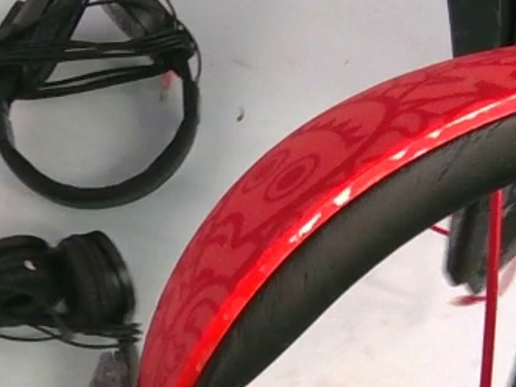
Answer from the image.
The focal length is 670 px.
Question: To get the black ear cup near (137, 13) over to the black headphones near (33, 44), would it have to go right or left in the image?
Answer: left

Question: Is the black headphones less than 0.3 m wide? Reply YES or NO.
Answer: YES.

